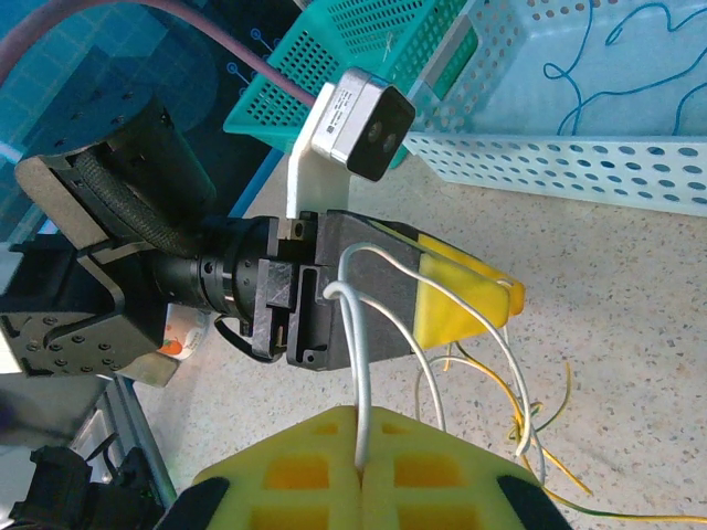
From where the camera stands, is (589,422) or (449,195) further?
(449,195)

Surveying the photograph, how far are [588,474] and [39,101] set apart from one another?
2.465 feet

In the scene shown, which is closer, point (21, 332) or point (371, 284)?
point (371, 284)

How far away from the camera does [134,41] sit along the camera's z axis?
0.636 meters

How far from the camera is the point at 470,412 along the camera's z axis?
0.303 metres

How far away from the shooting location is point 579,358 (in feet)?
0.900

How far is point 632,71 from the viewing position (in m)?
0.351

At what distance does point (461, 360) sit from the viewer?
29.9 cm

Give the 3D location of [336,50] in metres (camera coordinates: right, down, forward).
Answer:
(-0.031, -0.363, 0.711)

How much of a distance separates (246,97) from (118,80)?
0.187m

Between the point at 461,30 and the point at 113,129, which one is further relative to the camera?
the point at 461,30

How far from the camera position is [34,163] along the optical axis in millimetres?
178

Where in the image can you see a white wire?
(356, 364)

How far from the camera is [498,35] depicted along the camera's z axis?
433mm

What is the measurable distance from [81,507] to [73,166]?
0.395 m

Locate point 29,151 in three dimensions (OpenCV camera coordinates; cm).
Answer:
(-14.0, -5.1, 18.4)

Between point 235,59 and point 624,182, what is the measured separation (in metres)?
0.660

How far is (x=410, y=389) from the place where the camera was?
1.130ft
